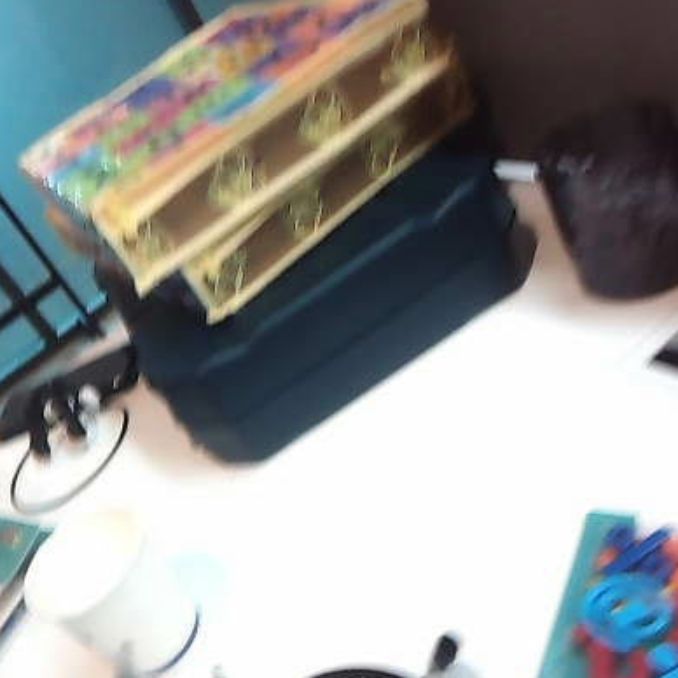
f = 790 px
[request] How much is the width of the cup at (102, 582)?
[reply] 61 mm
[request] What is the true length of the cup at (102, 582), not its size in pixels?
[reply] 98 mm
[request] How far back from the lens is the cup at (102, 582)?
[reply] 400 mm
